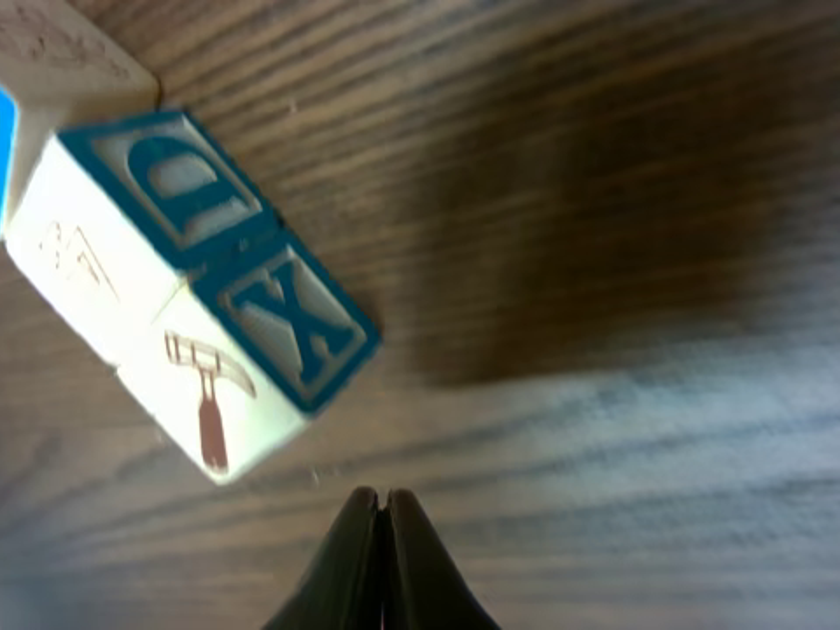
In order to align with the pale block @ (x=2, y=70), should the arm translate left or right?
left
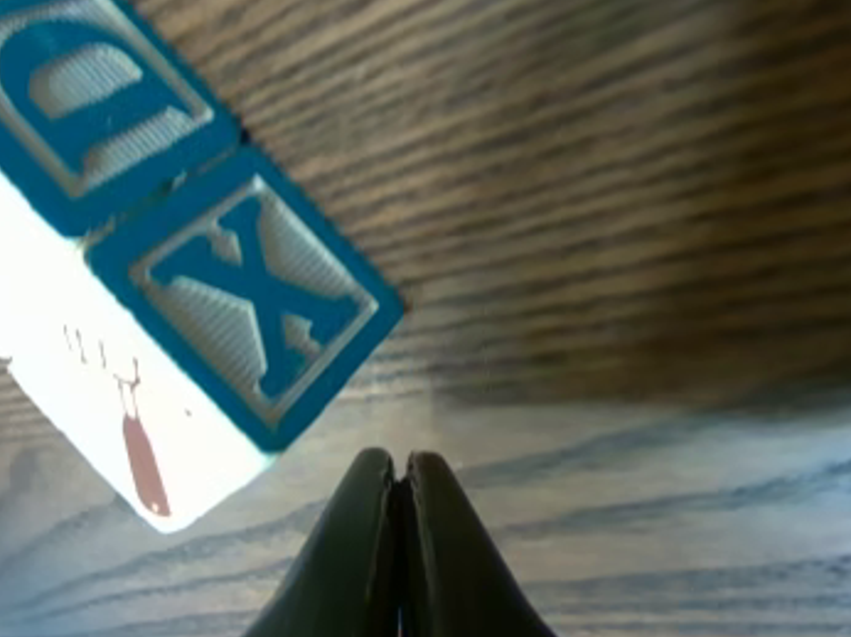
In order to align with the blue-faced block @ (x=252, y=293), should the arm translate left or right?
left
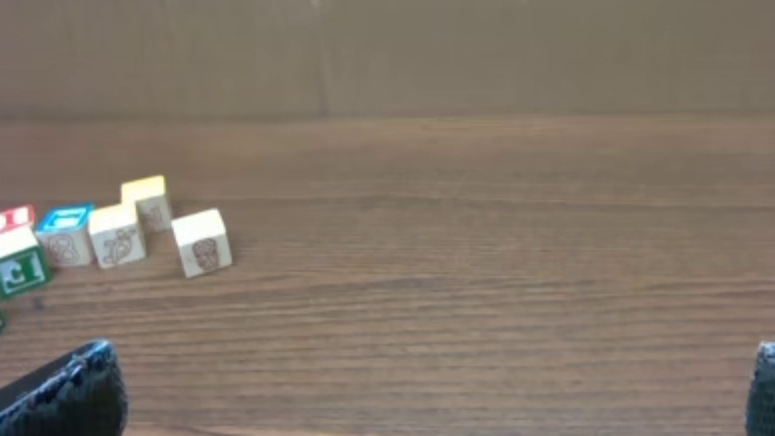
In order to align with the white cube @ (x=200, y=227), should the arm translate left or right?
left
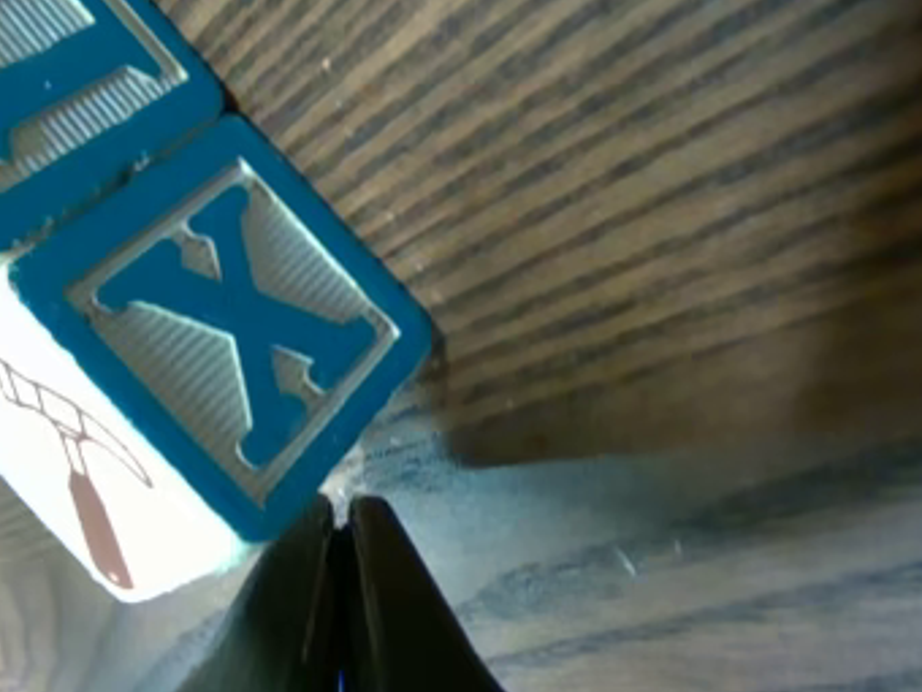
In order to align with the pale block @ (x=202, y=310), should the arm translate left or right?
left
